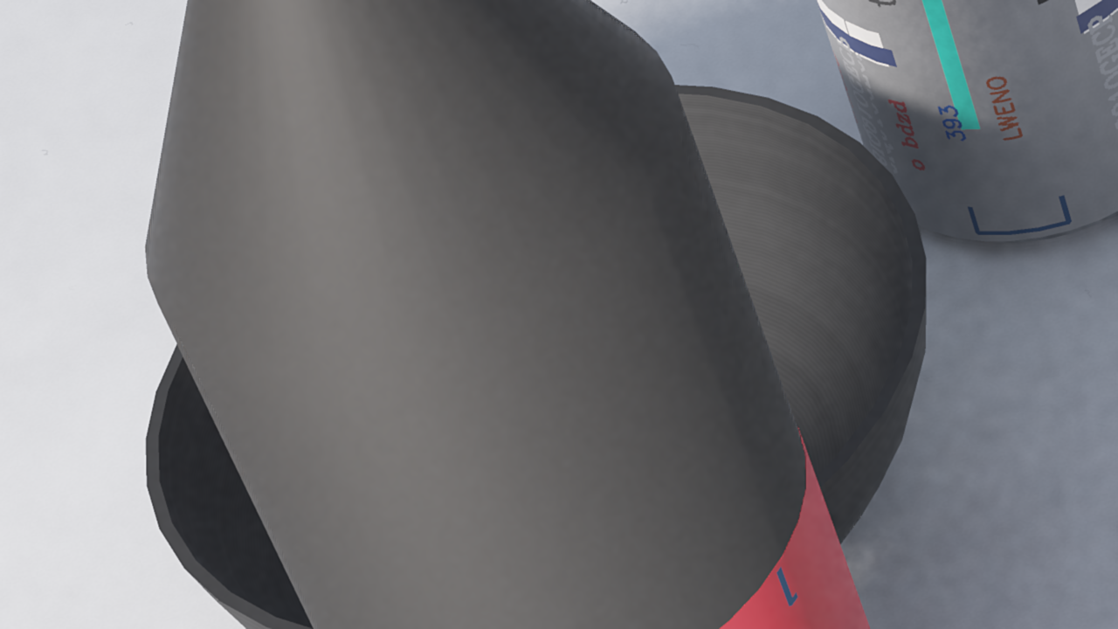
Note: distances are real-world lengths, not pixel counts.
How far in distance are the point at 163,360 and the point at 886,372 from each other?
0.208 m

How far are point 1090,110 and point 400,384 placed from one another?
342mm

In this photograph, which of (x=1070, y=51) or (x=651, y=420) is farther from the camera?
(x=1070, y=51)

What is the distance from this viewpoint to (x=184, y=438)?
91.9cm

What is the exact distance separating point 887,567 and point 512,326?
0.950 ft

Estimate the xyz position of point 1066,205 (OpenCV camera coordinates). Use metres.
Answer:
(0.114, -0.025, 0.948)

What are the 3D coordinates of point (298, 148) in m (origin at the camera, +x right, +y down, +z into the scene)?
(-0.038, -0.025, 0.620)

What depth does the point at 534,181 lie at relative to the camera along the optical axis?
0.624 meters

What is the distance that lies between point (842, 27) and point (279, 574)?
17.5 cm

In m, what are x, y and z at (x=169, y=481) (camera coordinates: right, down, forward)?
(-0.084, 0.036, 0.903)

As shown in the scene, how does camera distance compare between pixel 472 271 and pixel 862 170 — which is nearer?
pixel 472 271

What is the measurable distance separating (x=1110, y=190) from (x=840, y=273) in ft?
0.226

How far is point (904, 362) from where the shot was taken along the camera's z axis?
2.807 ft

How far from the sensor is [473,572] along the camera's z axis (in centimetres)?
65.3

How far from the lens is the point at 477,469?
2.097 ft

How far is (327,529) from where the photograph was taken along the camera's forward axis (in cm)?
65.7

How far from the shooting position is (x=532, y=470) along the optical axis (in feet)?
2.104

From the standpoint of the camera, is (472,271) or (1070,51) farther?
(1070,51)

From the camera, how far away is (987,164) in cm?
94.1

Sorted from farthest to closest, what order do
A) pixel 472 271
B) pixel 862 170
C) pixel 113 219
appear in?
1. pixel 113 219
2. pixel 862 170
3. pixel 472 271

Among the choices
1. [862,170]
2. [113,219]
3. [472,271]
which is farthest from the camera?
[113,219]

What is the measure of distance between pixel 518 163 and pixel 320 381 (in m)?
0.044

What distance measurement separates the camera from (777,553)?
682 mm
